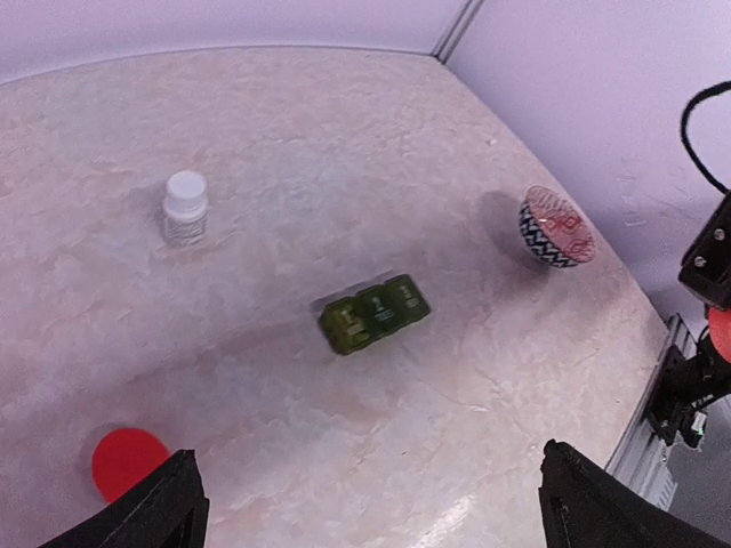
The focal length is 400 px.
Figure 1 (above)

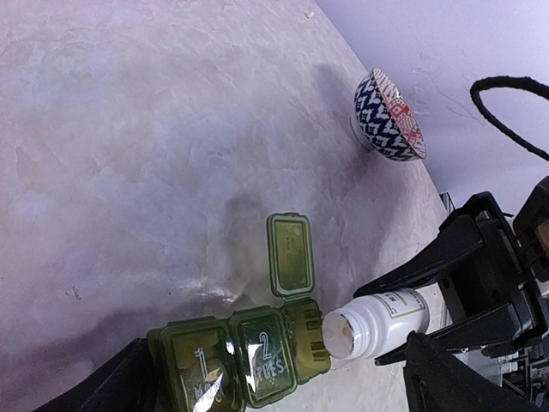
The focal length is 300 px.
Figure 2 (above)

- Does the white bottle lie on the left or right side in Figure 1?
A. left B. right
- A
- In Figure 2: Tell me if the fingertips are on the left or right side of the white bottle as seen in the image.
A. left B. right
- A
